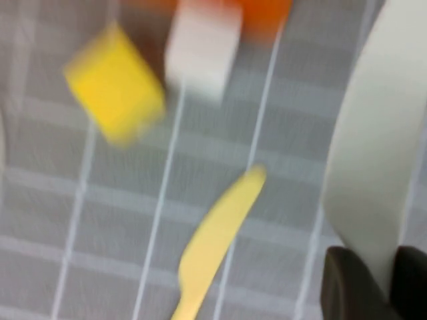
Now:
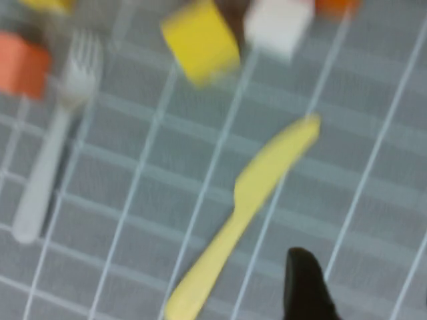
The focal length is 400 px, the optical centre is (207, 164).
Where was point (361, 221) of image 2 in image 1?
[317, 286]
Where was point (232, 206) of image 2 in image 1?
[179, 290]
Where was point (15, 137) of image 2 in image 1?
out of view
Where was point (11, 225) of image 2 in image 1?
out of view
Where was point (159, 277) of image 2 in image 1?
out of view
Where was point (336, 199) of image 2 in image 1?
[288, 266]
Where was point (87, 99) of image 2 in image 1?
out of view
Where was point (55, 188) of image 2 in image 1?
out of view
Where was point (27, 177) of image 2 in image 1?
out of view
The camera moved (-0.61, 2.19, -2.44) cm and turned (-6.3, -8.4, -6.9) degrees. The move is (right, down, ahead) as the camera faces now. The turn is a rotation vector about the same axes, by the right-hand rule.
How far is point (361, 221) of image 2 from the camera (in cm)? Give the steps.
Same point in image 1: (317, 286)
Lens distortion: small
Corrected for the turn = (317, 286) rotated by (6.3, 8.4, 6.9) degrees = (365, 260)
Shift in y = 260 - 221 = 39 px
Pixels from centre = 260 - 164 = 96 px
Depth = (focal length · move down - pixels from centre · move ahead) / shift = (400 · 2.19 - 96 · (-2.44)) / 39 = (876 - (-234.24)) / 39 = 1110.24 / 39 = 28.5 cm
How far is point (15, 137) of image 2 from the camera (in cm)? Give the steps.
Same point in image 1: out of view, so can't triangulate
Estimated depth ≈ 30.1 cm
